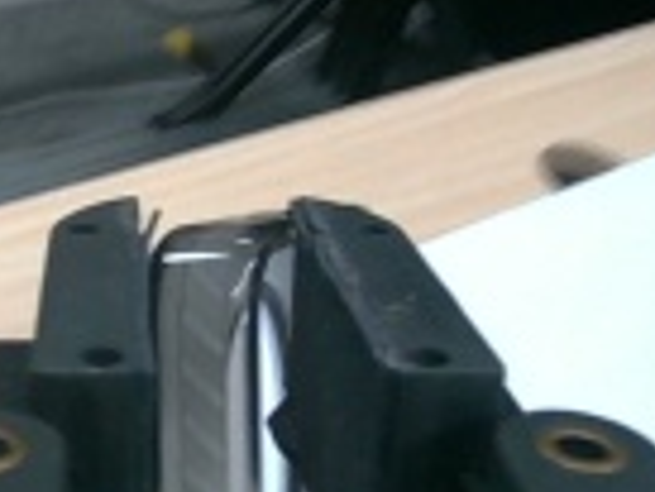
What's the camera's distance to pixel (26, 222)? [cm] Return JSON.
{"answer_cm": 38.5}
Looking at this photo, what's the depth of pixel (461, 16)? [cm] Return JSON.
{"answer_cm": 151.9}
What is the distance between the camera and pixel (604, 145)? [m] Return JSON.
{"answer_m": 0.545}
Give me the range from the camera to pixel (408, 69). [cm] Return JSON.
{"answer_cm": 165.8}
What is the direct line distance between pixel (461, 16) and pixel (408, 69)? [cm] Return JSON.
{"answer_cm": 16.1}
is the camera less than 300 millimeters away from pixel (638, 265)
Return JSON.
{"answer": false}
